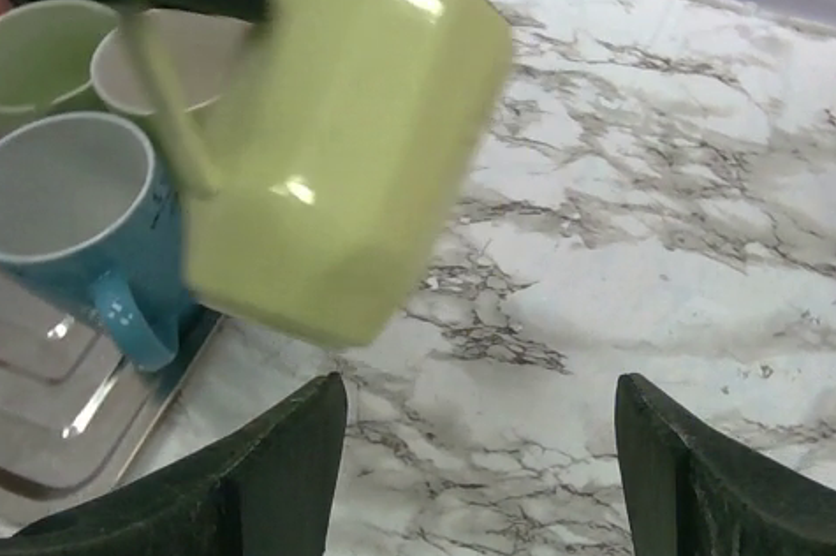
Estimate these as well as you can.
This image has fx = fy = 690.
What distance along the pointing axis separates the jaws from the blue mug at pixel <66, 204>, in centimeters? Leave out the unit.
17.1
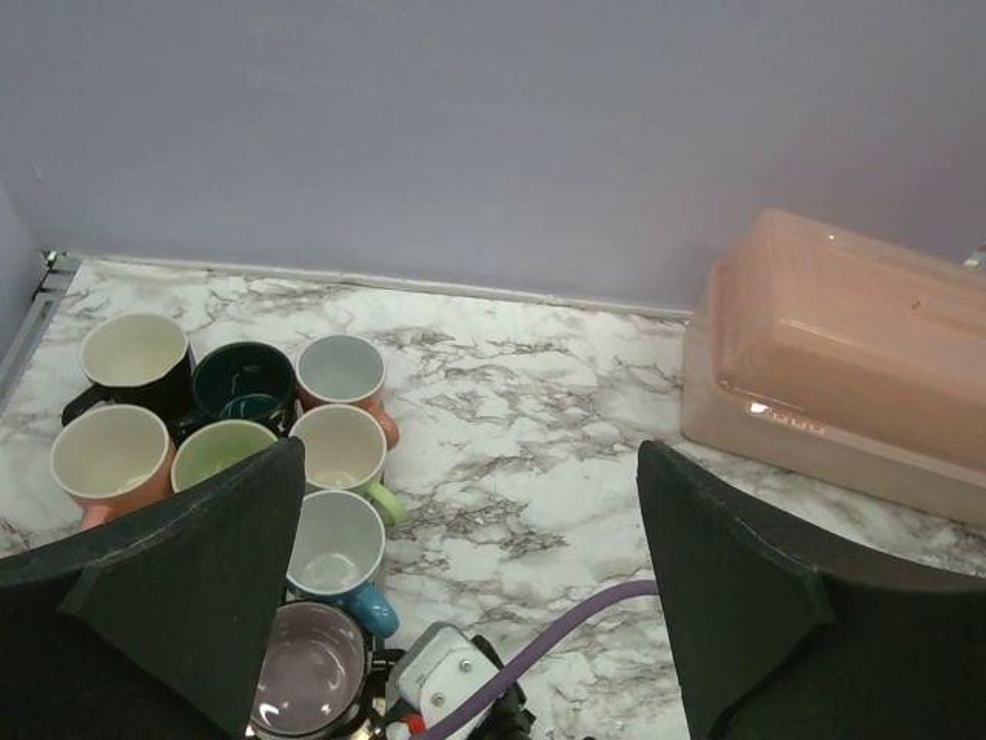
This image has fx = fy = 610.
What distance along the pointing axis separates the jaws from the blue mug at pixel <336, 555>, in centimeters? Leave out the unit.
12.3
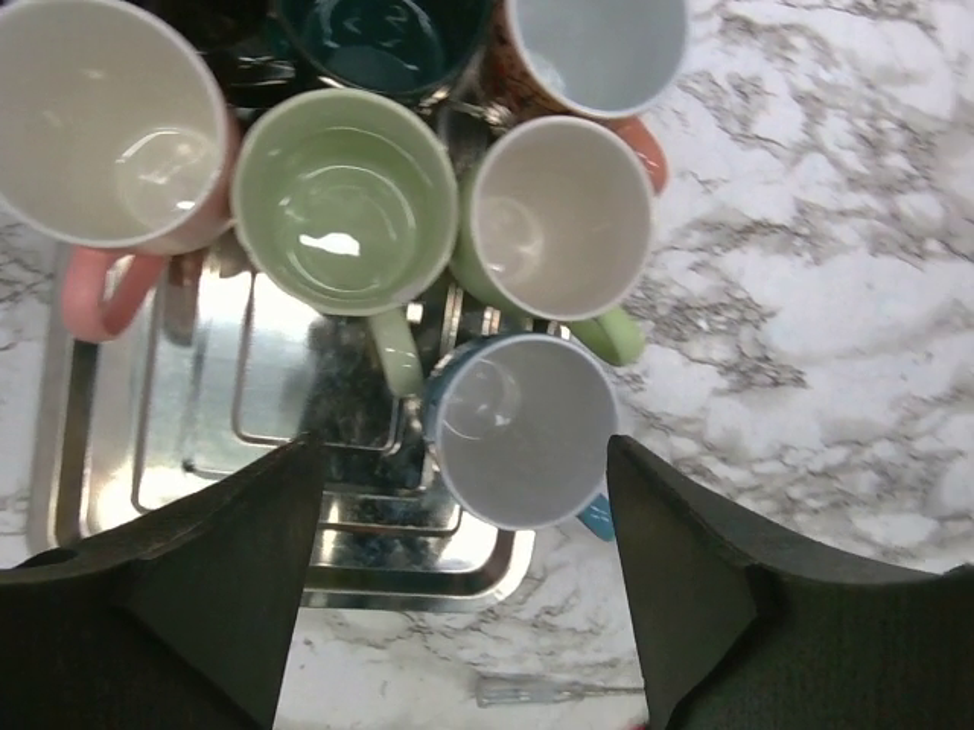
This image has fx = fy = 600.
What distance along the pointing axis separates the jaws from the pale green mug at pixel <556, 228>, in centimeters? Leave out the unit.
18.7
